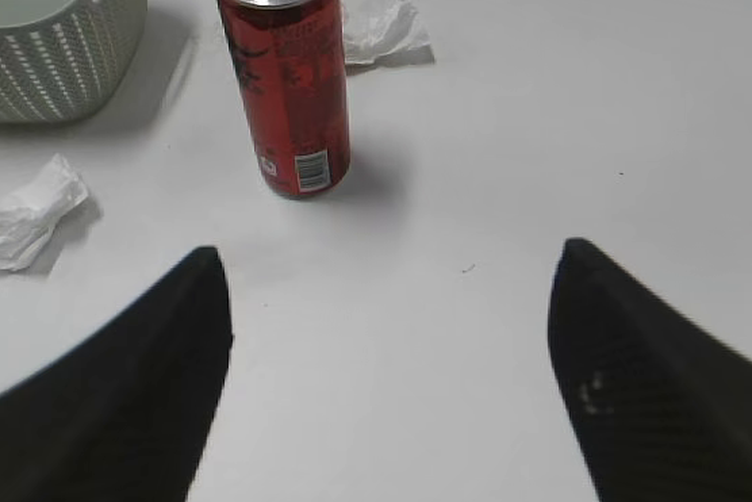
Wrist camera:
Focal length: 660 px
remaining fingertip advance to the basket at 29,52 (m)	0.258
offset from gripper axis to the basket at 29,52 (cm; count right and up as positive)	(-19.2, -2.3)
